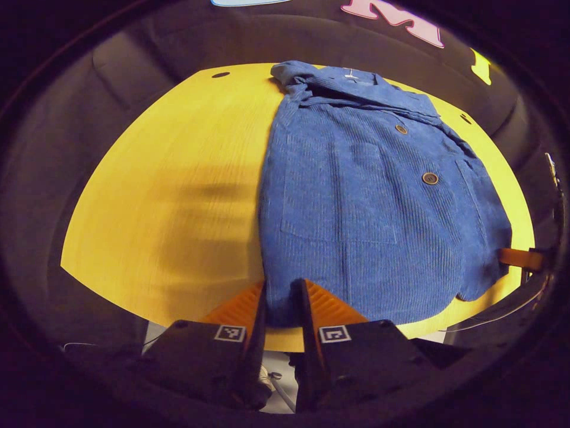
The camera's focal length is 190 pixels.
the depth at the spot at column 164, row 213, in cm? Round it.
Roughly 17 cm from the viewpoint.
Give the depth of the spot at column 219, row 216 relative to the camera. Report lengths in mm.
The spot at column 219, row 216 sits about 165 mm away.
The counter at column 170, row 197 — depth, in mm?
175 mm from the camera.
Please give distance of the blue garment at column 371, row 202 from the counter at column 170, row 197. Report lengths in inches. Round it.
8 in
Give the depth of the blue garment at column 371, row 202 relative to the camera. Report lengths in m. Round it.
Looks like 0.16 m.
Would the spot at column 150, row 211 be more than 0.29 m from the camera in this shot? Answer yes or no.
no
